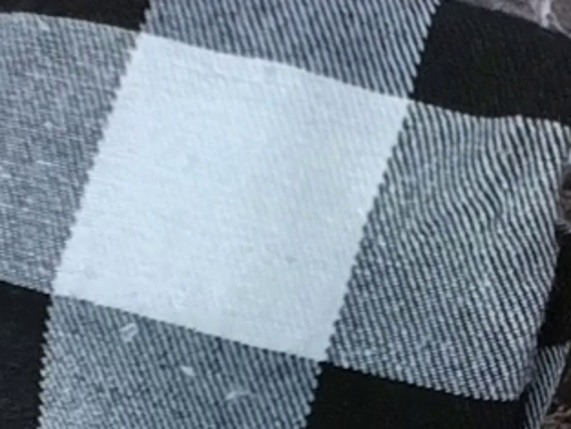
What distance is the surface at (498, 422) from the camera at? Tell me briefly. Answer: Roughly 80 millimeters.
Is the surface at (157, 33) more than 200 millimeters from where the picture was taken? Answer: No.
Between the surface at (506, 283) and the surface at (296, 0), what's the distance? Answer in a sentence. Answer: It's about 49 millimeters.
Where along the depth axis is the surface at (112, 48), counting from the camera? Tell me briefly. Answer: Looks like 87 millimeters.
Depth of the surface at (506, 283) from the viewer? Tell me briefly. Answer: Close to 80 millimeters.
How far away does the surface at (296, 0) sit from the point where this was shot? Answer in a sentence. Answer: The depth is 86 millimeters.
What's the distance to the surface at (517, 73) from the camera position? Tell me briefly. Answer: Maybe 81 millimeters.
